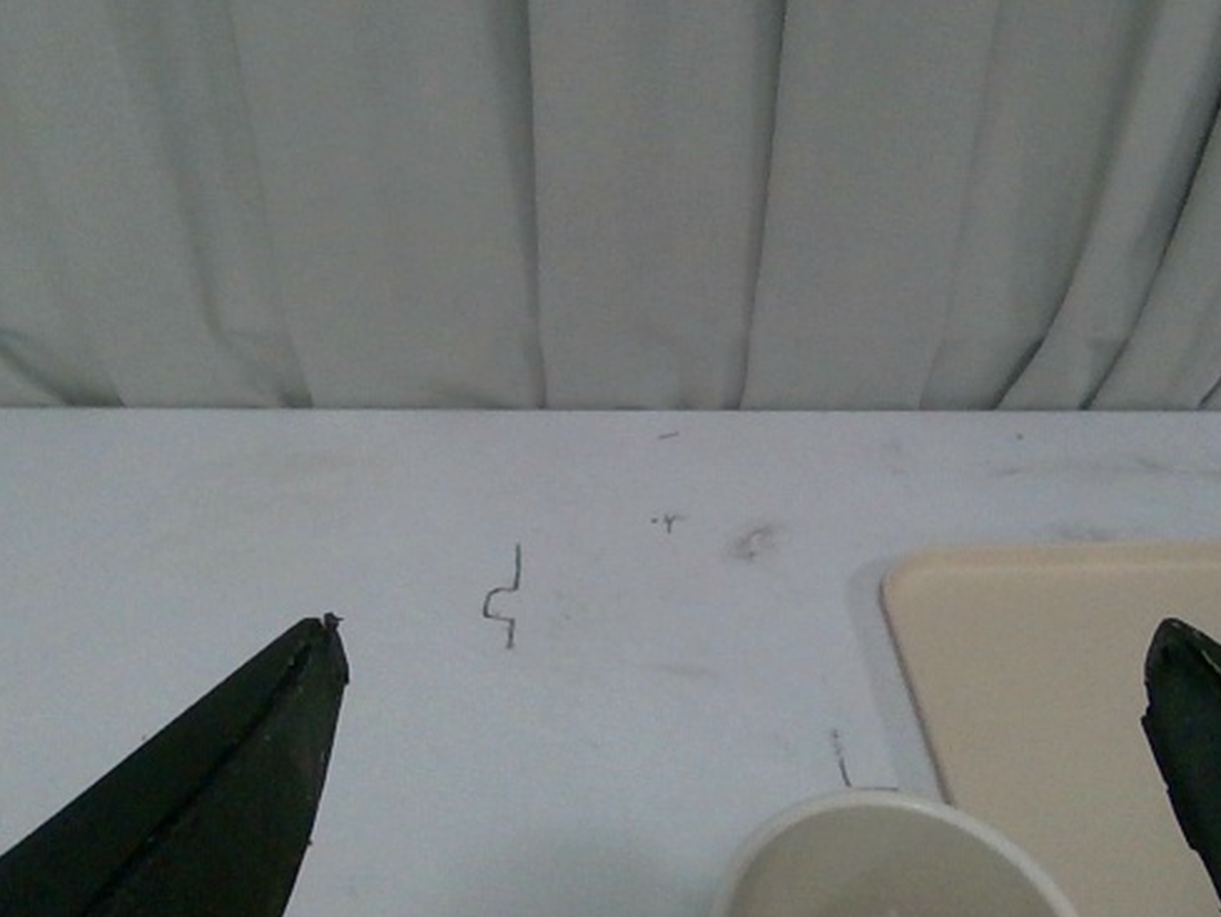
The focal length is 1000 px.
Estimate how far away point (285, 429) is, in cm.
59.6
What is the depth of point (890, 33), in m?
0.47
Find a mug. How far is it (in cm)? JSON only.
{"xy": [870, 885], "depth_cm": 29.3}
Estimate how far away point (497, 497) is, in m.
0.54
